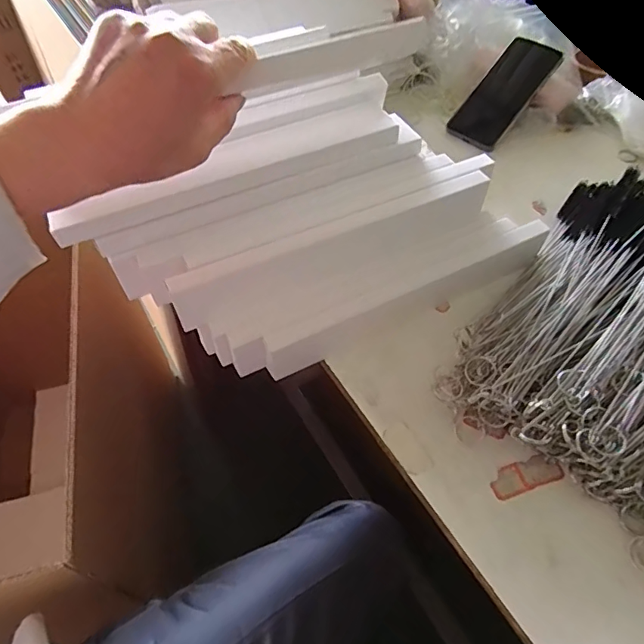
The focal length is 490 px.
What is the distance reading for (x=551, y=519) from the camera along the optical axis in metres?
0.377

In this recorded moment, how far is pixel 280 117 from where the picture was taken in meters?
0.445

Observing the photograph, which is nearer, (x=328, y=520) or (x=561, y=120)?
(x=328, y=520)

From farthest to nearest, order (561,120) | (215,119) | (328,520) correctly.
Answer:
(561,120)
(328,520)
(215,119)

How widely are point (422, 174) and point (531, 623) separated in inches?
14.76

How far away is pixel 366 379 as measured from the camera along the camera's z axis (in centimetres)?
44.9

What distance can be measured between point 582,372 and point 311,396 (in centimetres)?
78.0

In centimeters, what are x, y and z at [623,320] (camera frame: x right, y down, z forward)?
(25.5, -0.1, 41.2)

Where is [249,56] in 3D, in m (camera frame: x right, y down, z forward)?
(-0.047, -0.173, 0.318)

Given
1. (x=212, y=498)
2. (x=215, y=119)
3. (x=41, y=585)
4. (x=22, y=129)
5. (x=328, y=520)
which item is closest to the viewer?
(x=22, y=129)

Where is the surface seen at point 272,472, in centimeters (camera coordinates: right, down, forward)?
(-10.2, 30.9, 100.4)

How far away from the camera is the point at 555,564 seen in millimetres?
359

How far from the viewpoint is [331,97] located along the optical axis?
1.492 feet

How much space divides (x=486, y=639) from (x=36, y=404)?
3.073 ft

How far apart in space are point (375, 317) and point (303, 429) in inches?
22.64

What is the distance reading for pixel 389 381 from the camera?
1.467ft

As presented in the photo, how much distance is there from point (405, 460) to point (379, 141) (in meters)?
0.288

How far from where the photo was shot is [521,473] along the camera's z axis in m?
0.398

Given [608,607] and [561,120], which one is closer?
[608,607]

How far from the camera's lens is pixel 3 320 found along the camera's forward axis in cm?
90.9

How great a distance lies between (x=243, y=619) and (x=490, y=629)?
49.2 centimetres

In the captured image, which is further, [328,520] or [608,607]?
[328,520]

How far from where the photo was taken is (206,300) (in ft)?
1.329
